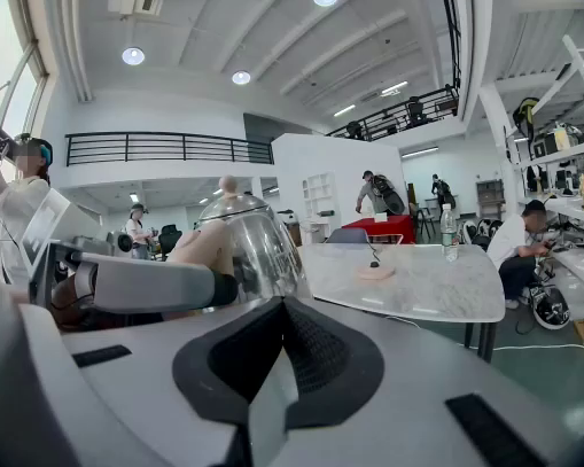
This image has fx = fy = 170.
Could you tell me how far apart point x=196, y=156 and point x=440, y=250 really are? No need to be exact.

Roughly 5.1 metres in a straight line.

How far does point x=440, y=250 lie from the point of view of this shot? No need to be exact.

0.7 metres from the camera.

Camera distance of point x=392, y=306? No need to be exact.

The depth is 0.4 metres.

what is distance of point x=179, y=165 to the camera
No need to be exact.

Close to 3.7 metres.

Could you tell me how far apart point x=392, y=306 and point x=238, y=93 really are? No need to be exact.

Estimated: 6.8 metres.

Depth to point x=180, y=63, please. No need to be exact.

That's 3.2 metres.

